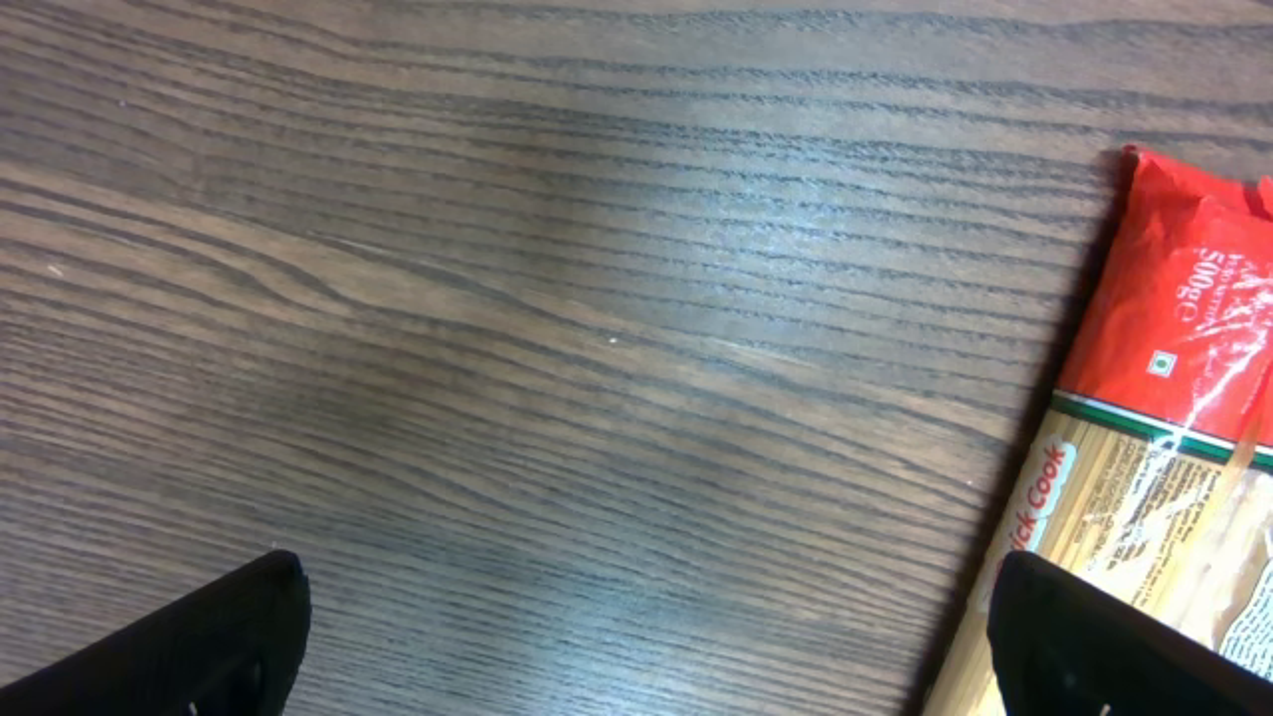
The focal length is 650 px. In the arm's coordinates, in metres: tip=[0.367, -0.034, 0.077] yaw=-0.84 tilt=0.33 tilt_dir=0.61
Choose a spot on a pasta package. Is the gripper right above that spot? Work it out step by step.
Pasta package: pixel (1142, 496)
Where the gripper would land: (624, 441)
Error right in the picture: about 0.134 m
Error up in the picture: about -0.009 m
Picture right, in the arm's axes = (cos(yaw), sin(yaw)) = (cos(-0.84), sin(-0.84)) = (0.667, -0.745)
Picture up, in the arm's axes = (-sin(yaw), cos(yaw)) = (0.745, 0.667)
Move = error right * picture right + error up * picture up = 0.134 * (0.667, -0.745) + (-0.009) * (0.745, 0.667) = (0.083, -0.106) m
Target = tip + move = (0.367, -0.034) + (0.083, -0.106) = (0.450, -0.140) m
Length of the move = sqrt(0.083^2 + (-0.106)^2) = 0.135 m
Lined up (within 0.02 m)? 0.135 >= 0.02, so no
